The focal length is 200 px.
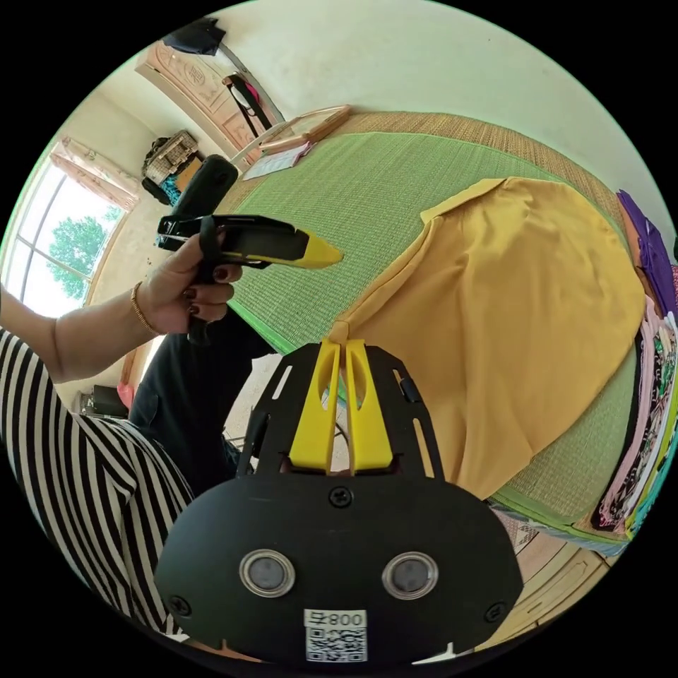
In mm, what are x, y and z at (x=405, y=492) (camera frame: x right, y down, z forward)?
(18, 42, 44)

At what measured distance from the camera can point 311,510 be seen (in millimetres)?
41

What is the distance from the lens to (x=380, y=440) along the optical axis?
0.213ft

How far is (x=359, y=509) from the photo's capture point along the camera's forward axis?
0.135ft

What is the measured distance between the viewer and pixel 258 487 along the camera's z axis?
4.4 cm

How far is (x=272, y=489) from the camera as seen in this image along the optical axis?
0.04 m

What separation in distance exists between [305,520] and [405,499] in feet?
0.09

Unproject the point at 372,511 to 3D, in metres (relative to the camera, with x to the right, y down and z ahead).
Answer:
(0.008, 0.044, 0.040)

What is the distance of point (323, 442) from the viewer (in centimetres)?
6.4

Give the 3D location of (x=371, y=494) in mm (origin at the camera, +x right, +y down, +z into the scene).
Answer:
(8, 41, 45)

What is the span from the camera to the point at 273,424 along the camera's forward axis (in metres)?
0.07

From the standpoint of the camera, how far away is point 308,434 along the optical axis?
0.217 ft

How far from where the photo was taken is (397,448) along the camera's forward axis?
0.205ft
